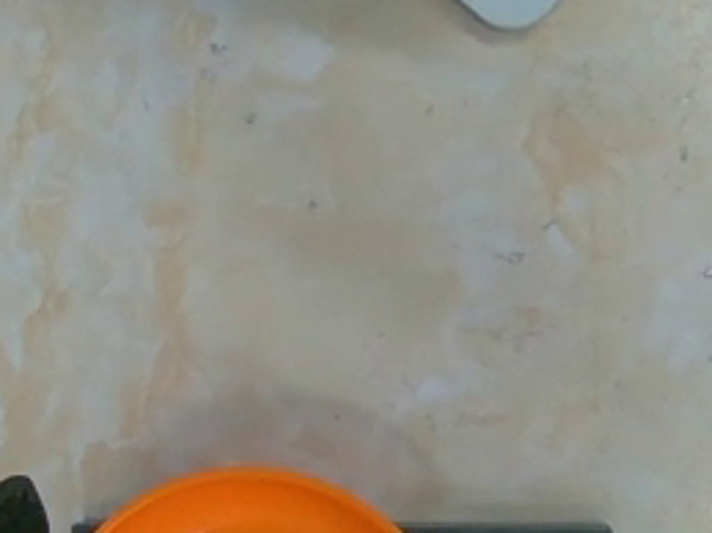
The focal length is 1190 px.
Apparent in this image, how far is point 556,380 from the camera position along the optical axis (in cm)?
28.0

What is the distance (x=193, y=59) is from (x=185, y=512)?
4.38 inches

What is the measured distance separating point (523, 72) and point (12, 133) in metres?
0.127

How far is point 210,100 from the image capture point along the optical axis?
296mm

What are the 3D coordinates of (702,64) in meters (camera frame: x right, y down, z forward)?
(0.082, -0.048, 0.281)

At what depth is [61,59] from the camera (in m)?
0.301

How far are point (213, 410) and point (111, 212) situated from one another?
0.180 feet

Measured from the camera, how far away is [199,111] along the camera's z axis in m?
0.296

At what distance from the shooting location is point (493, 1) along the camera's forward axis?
289mm

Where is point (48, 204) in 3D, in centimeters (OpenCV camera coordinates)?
(-7.6, -1.5, 29.9)

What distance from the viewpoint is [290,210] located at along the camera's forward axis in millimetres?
291

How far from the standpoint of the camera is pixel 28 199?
0.300m

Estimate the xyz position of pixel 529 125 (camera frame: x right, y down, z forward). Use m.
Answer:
(0.042, -0.033, 0.286)

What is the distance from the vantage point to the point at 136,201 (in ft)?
0.972

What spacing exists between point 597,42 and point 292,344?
103mm

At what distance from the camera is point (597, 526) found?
275 millimetres

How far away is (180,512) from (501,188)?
106mm

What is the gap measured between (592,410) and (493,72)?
8.4 cm
